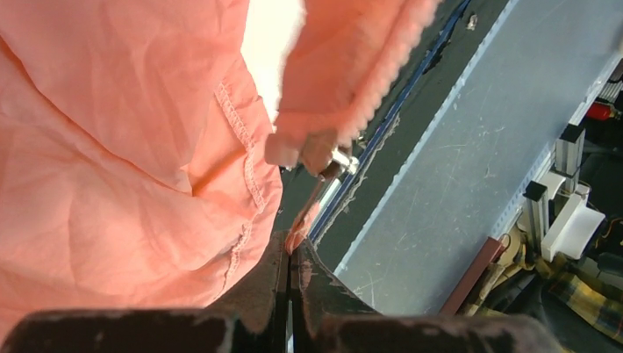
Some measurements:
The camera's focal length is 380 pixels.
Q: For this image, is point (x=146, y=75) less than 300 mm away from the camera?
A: Yes
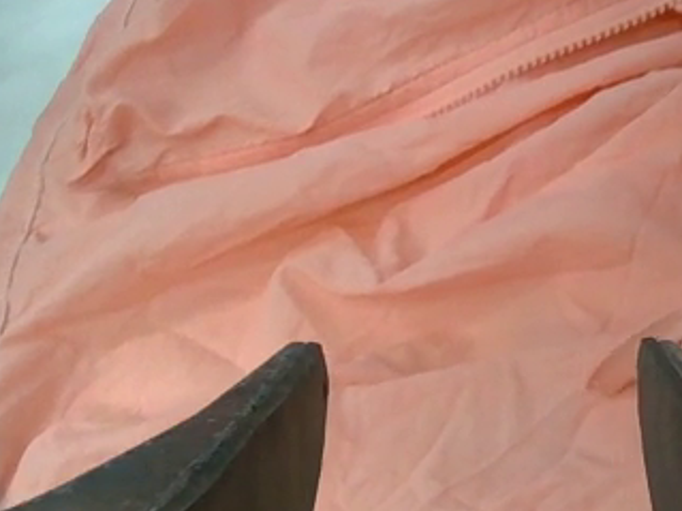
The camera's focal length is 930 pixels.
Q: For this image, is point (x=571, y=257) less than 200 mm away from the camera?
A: No
